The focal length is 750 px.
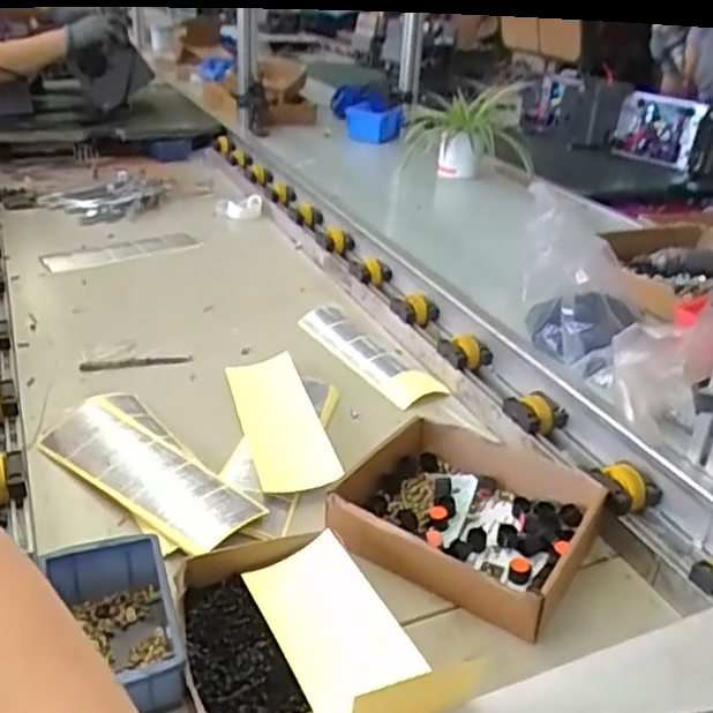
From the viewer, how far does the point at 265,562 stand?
25.05 inches

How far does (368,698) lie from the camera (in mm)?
415

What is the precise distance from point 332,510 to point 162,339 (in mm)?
471

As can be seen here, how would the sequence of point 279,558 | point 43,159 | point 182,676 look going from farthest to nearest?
point 43,159
point 279,558
point 182,676

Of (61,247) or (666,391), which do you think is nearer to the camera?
(666,391)

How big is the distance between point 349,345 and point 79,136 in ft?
3.423

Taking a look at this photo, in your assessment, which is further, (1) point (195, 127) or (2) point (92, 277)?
(1) point (195, 127)

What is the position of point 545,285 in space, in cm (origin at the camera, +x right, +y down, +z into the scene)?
(23.1, -8.7, 91.5)

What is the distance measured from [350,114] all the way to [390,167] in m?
0.182

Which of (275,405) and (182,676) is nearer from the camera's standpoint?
(182,676)

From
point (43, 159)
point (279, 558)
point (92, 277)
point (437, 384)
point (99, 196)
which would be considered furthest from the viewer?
point (43, 159)

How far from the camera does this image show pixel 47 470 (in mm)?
758

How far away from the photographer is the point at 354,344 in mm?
1074

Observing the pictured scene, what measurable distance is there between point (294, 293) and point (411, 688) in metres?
0.887

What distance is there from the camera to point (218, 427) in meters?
1.043

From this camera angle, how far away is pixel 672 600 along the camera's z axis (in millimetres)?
652

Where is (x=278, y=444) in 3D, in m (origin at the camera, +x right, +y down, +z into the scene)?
(-0.113, 0.128, 1.085)

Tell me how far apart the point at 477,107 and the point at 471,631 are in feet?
4.107

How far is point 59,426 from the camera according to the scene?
2.732ft

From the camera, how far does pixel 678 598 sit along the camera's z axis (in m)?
0.647

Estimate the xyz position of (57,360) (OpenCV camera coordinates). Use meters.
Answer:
(-0.413, 0.006, 1.031)

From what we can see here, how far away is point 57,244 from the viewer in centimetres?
133.0

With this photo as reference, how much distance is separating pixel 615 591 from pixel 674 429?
180 millimetres
